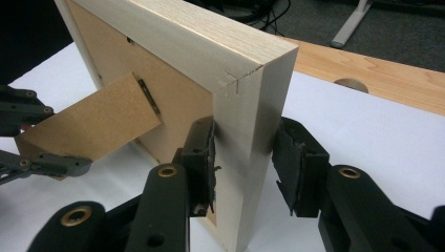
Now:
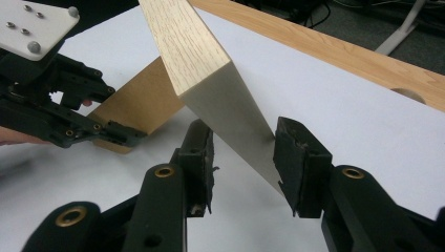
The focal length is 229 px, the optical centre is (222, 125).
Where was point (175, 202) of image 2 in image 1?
on the gripper
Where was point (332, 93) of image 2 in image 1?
hidden
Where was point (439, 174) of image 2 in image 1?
[380, 161]
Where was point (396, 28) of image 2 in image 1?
[353, 9]
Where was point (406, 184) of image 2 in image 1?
hidden
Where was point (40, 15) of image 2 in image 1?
out of view
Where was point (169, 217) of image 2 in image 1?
on the gripper
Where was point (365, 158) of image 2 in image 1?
hidden
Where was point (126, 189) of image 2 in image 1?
hidden
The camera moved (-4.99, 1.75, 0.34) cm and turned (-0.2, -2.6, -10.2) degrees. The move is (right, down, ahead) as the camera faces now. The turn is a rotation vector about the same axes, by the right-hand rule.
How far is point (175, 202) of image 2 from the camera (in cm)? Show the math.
In image 1: it moves with the camera, so can't triangulate
Depth by eye ≈ 5.7 cm
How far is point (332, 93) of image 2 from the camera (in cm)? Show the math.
In image 1: hidden, so can't triangulate
Depth by eye ≈ 31.1 cm
